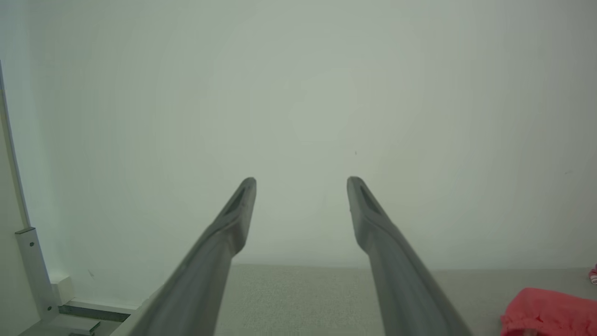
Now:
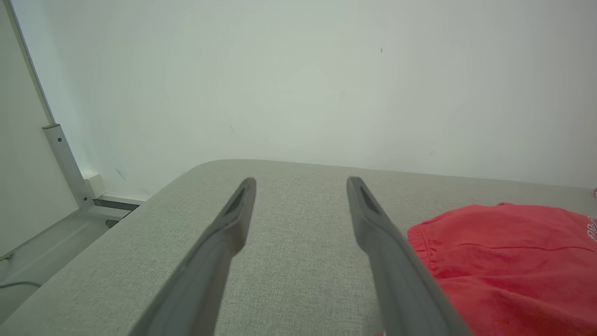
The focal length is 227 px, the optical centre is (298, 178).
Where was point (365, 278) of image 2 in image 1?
out of view
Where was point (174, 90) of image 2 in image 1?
[158, 192]
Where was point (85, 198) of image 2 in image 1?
[49, 307]
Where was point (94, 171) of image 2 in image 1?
[64, 274]
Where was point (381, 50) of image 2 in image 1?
[355, 151]
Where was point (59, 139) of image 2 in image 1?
[32, 243]
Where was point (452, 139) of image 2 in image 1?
[436, 226]
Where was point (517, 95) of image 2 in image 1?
[487, 181]
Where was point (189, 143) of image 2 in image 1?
[170, 243]
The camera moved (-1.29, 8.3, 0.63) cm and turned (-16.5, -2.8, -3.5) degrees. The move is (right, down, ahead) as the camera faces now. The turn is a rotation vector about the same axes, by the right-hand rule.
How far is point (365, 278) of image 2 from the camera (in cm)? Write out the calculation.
Match in image 1: out of view, so can't triangulate
Depth by eye ≈ 24.3 cm
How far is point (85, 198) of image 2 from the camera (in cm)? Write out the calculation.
Match in image 1: (49, 307)
Lens distortion: too large to triangulate
Depth by eye ≈ 81.8 cm
